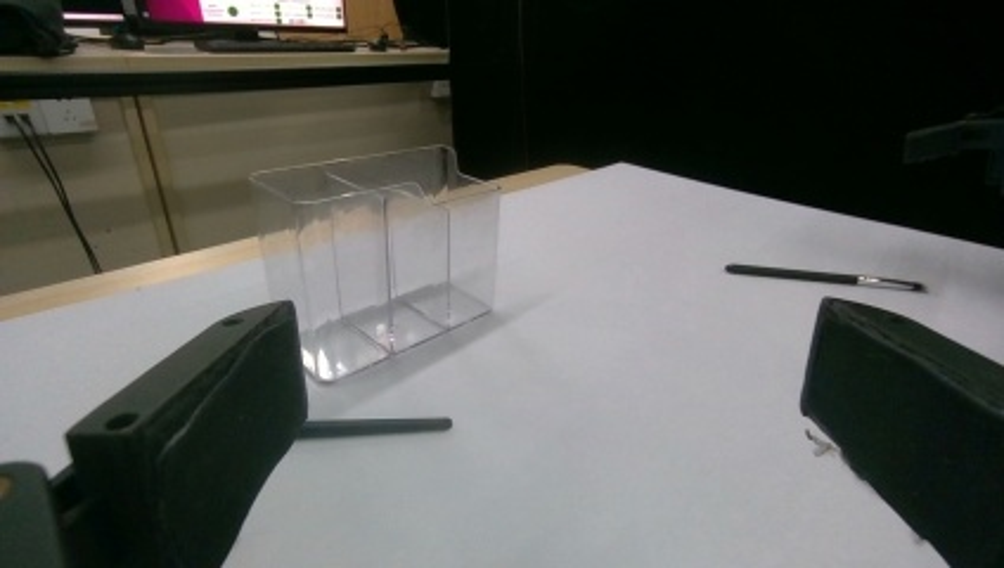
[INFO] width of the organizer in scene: 13.2 cm
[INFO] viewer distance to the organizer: 25.3 cm
